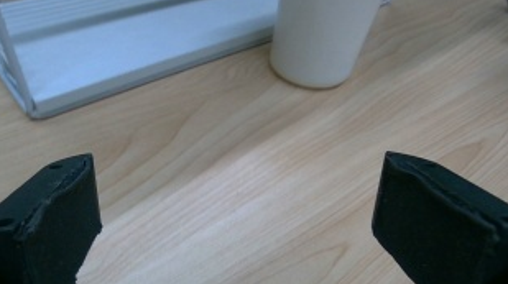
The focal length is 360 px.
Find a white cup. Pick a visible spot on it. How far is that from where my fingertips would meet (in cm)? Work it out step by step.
Where the fingertips would meet: at (229, 167), depth ≈ 10.8 cm
White cup: at (326, 13), depth ≈ 22.7 cm
Forward = object depth - fingertip depth = 22.7 - 10.8 = 11.9 cm
Right of the fingertips ≈ 6.7 cm
Down from the fingertips ≈ -10.4 cm
Straight-line distance = √(forward² + right² + down²) = √(11.9² + 6.7² + (-10.4)²) = 17.2 cm
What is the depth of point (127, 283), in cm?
16.1
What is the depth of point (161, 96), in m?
0.25
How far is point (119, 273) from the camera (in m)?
0.16
